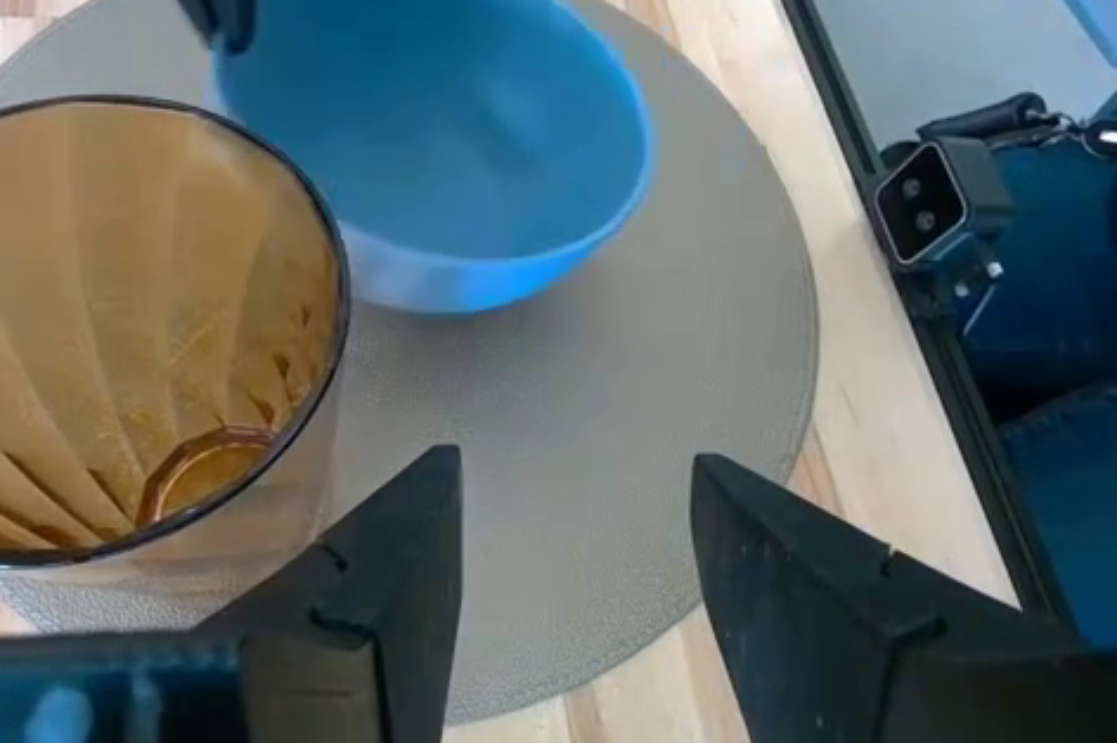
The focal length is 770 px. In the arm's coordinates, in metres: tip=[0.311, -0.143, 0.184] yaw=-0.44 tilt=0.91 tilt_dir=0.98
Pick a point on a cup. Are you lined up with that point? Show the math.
Cup: pixel (55, 332)
Spot straight below the gripper: (452, 671)
Error right in the picture ≈ -0.109 m
Error up in the picture ≈ 0.056 m
Picture right, in the arm's axes = (cos(yaw), sin(yaw)) = (cos(-0.44), sin(-0.44)) = (0.905, -0.426)
Picture up, in the arm's axes = (-sin(yaw), cos(yaw)) = (0.426, 0.905)
Move = error right × picture right + error up × picture up = -0.109 × (0.905, -0.426) + 0.056 × (0.426, 0.905) = (-0.075, 0.097) m
Target = tip + move = (0.311, -0.143) + (-0.075, 0.097) = (0.236, -0.046) m
Distance to move = √((-0.075)² + 0.097²) = 0.123 m
Lined up (within 0.02 m)? 0.123 ≥ 0.02, so no
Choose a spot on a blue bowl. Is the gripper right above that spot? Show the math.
Blue bowl: pixel (446, 98)
Spot straight below the gripper: (452, 671)
Error right in the picture ≈ -0.019 m
Error up in the picture ≈ 0.222 m
Picture right, in the arm's axes = (cos(yaw), sin(yaw)) = (cos(-0.44), sin(-0.44)) = (0.905, -0.426)
Picture up, in the arm's axes = (-sin(yaw), cos(yaw)) = (0.426, 0.905)
Move = error right × picture right + error up × picture up = -0.019 × (0.905, -0.426) + 0.222 × (0.426, 0.905) = (0.077, 0.209) m
Target = tip + move = (0.311, -0.143) + (0.077, 0.209) = (0.388, 0.066) m
Distance to move = √(0.077² + 0.209²) = 0.223 m
Lined up (within 0.02 m)? 0.223 ≥ 0.02, so no
